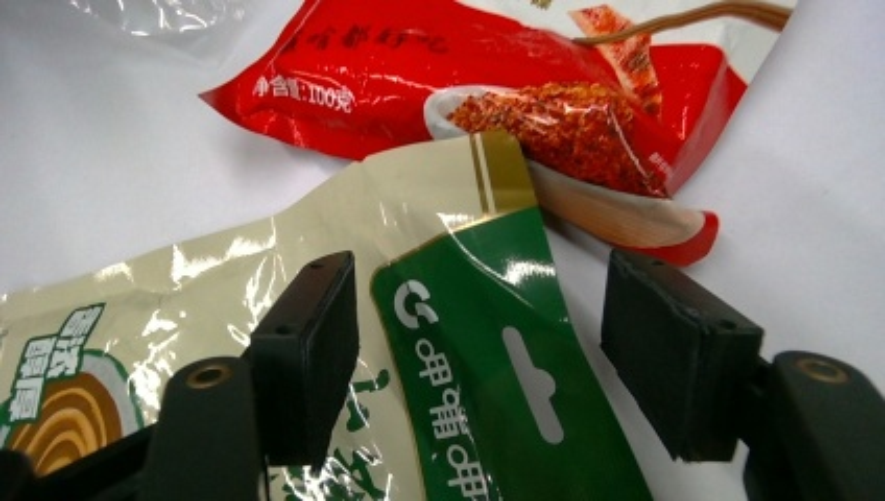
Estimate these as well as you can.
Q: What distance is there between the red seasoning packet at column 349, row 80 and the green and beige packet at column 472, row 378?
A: It's about 3.4 inches.
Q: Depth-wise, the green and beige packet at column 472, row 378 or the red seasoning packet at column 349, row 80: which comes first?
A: The green and beige packet, I think.
